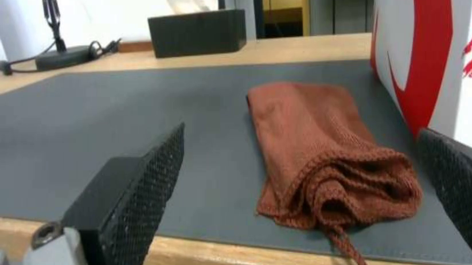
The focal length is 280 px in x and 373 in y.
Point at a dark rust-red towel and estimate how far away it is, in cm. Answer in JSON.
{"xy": [331, 182], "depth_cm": 15.8}
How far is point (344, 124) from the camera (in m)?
0.208
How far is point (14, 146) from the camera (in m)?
0.346
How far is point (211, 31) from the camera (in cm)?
70.8
